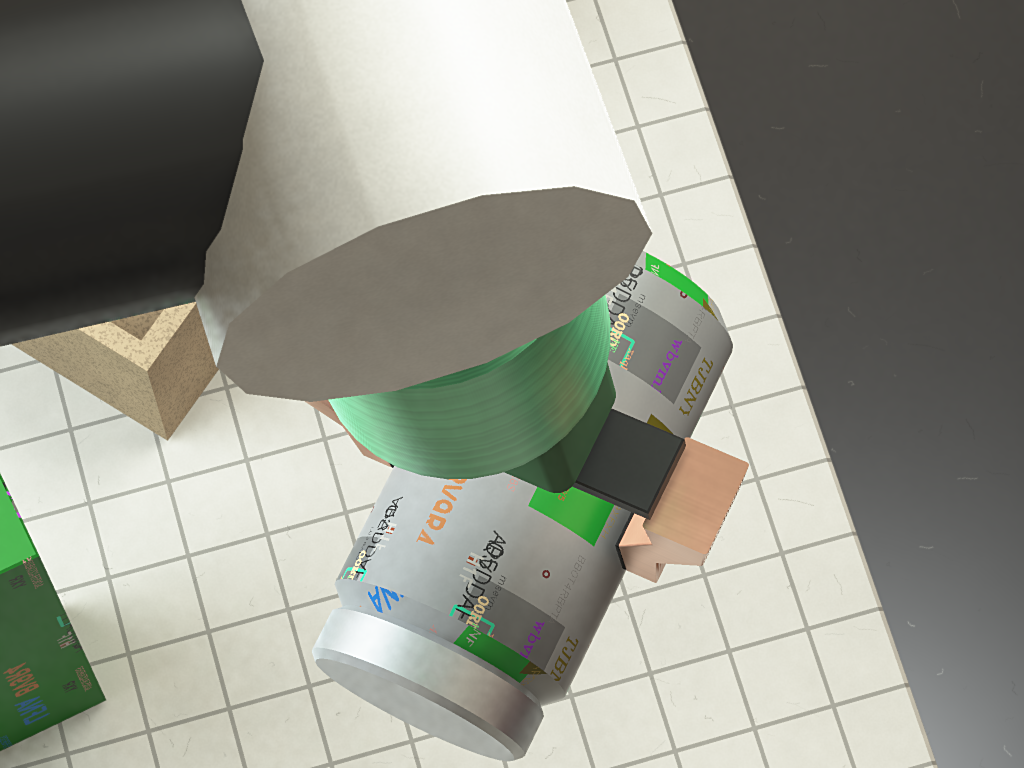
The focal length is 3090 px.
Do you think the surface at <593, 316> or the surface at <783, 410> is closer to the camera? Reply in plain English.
The surface at <593, 316>, by the look of it.
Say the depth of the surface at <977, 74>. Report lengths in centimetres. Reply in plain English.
204.5 centimeters from the camera.
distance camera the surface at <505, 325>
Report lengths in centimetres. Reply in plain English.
Maybe 56.8 centimeters.
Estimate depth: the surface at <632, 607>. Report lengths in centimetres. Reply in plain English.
Its depth is about 114.1 centimeters.
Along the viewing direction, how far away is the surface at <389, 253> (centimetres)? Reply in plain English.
Around 51.9 centimeters.
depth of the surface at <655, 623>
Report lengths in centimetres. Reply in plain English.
Depth: 113.9 centimeters.
